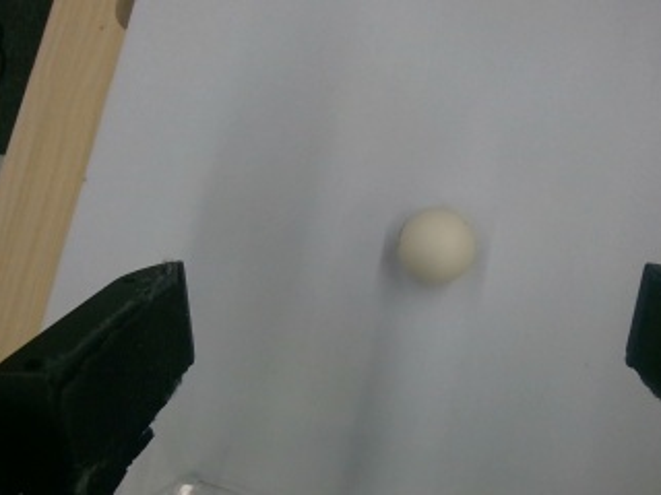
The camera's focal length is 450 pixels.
In the comparison between point x=304, y=314 and the ball at x=436, y=246, the closer to the camera is the ball at x=436, y=246.
In the comparison between point x=298, y=300 and point x=554, y=394, the closer to the camera is point x=554, y=394.
In the comparison between point x=226, y=275 and point x=420, y=405, the closer to the camera is point x=420, y=405.
